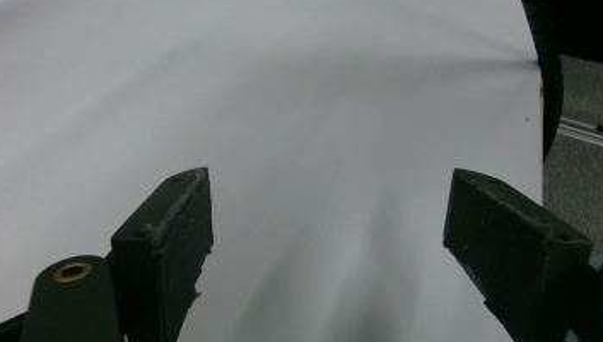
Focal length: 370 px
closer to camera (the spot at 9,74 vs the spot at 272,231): spot at 272,231
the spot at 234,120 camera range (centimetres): 18.7
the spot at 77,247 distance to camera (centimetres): 13.8
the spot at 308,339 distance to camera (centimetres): 12.2
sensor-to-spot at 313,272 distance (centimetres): 13.7
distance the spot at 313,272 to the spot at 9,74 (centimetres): 20.0
